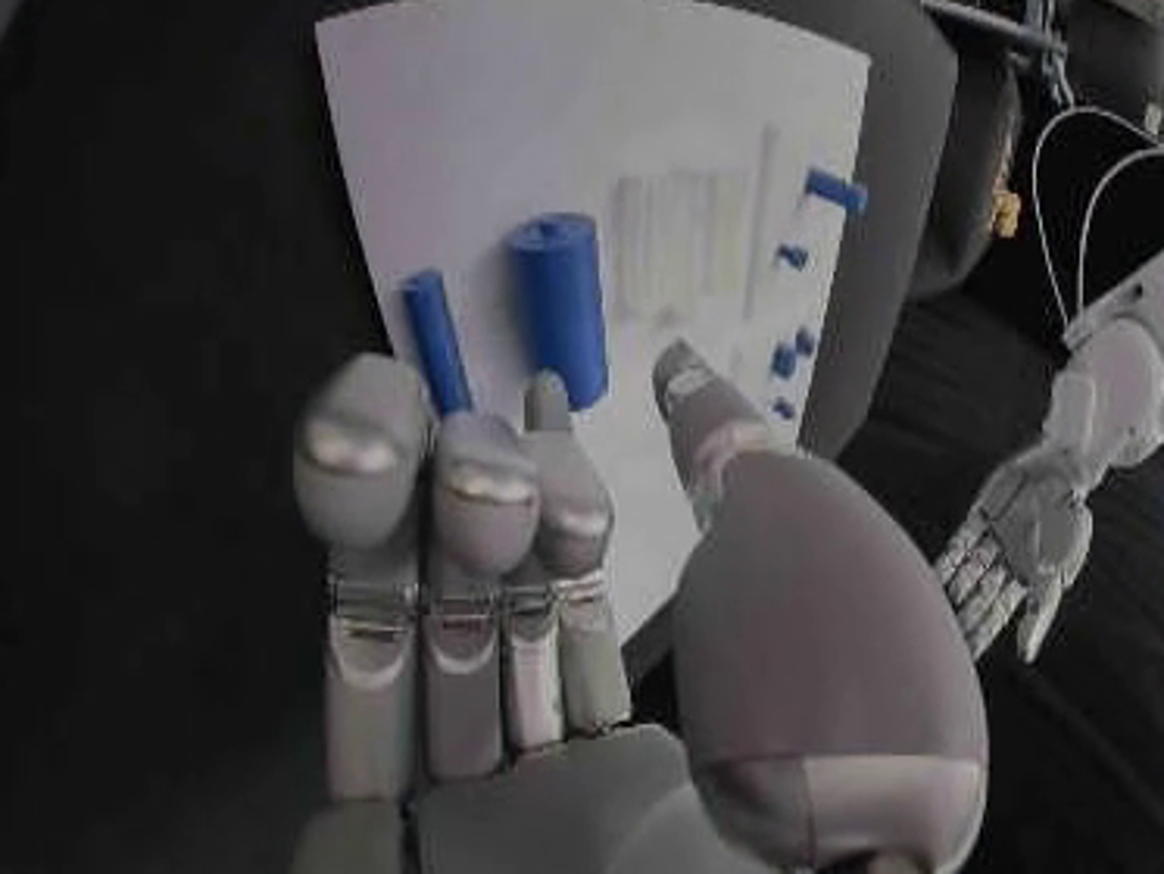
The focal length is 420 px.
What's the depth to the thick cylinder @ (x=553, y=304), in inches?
approx. 5.5in
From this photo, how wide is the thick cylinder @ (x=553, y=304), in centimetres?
approx. 3.1cm
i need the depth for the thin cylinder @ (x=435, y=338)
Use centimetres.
approx. 12.8cm
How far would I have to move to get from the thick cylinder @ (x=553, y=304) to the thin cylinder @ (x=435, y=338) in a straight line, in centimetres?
approx. 4.2cm
